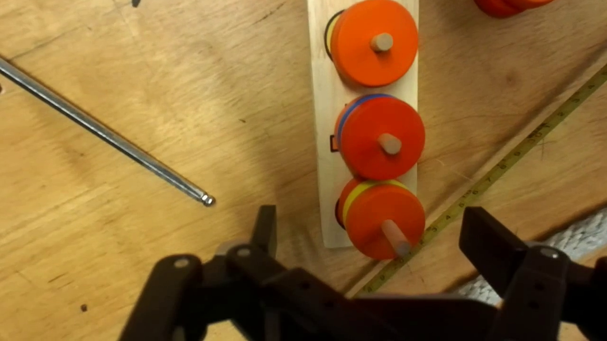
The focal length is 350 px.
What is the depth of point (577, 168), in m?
0.210
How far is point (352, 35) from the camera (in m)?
0.146
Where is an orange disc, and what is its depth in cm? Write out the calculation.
Pixel: (374, 213)
Edges: (351, 241), (418, 200)
Apparent size = √((418 - 351)² + (241 - 200)²) = 79 px
Actual size ≈ 3.7 cm
Depth = focal length × actual size / apparent size = 350 × 3.7 / 79 = 16.4 cm
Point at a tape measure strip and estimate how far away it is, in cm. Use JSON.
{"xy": [492, 180], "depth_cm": 19.2}
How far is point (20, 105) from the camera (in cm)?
18.6
